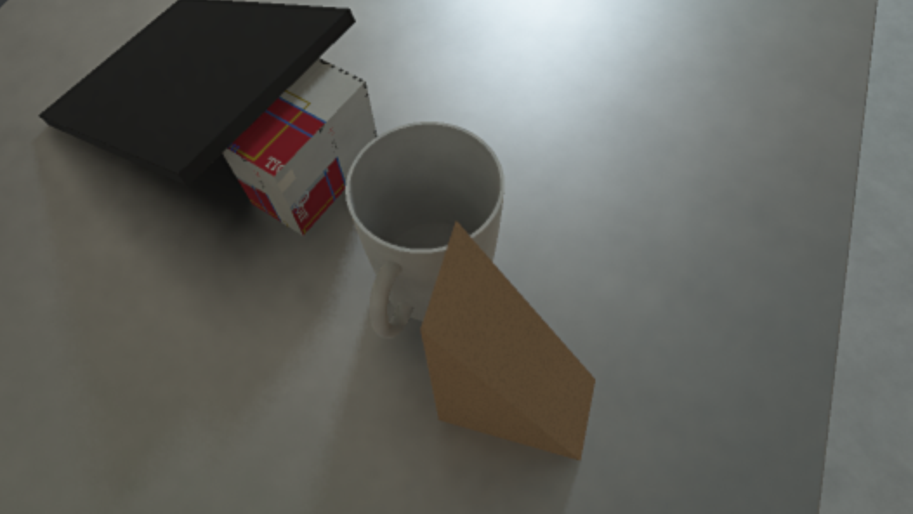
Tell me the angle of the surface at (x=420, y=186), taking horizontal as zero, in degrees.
approximately 87°

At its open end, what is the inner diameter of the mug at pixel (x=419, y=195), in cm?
approximately 8.3 cm

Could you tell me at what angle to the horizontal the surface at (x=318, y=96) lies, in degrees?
approximately 0°

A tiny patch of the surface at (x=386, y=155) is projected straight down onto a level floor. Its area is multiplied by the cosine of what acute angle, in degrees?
approximately 89°

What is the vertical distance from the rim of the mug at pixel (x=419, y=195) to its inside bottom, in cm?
approximately 9.9 cm

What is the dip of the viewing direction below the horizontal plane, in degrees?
approximately 61°

